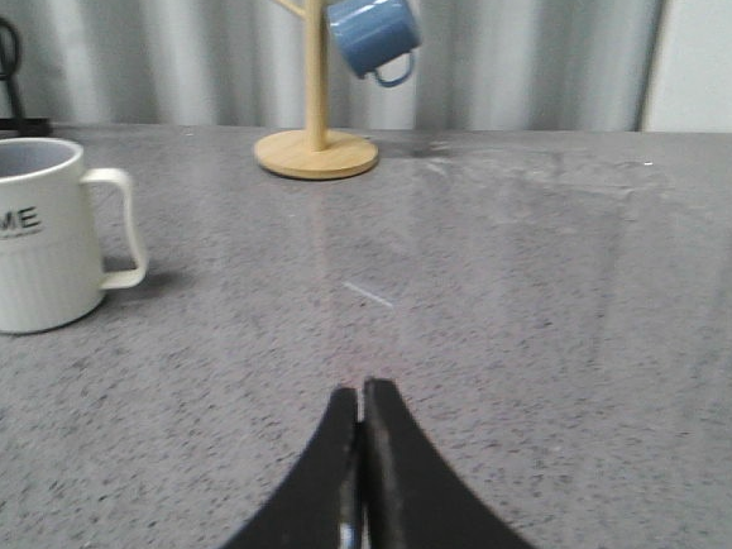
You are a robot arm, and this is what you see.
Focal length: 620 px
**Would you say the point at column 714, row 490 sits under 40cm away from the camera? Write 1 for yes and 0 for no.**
1

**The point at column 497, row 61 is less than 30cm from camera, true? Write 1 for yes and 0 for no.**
0

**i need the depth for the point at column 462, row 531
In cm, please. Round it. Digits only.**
7

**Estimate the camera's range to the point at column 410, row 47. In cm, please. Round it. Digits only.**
57

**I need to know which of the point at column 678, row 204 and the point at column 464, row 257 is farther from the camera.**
point at column 678, row 204

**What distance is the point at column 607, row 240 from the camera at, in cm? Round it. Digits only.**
47

